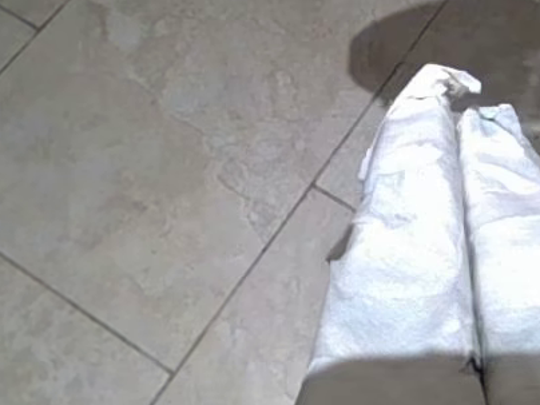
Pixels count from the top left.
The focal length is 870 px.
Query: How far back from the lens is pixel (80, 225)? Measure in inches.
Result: approx. 32.1 in
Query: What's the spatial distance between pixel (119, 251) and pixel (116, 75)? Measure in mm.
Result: approx. 187 mm
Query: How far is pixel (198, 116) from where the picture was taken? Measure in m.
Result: approx. 0.847 m
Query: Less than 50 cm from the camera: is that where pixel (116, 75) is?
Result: no
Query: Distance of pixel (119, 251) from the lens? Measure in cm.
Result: approx. 79.9 cm
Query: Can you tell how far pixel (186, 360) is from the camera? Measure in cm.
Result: approx. 74.8 cm
